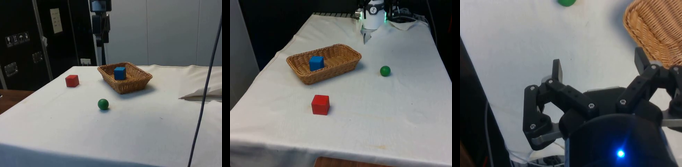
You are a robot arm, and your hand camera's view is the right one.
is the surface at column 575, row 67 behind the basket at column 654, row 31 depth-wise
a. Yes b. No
a
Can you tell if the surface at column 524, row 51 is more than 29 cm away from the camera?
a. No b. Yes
b
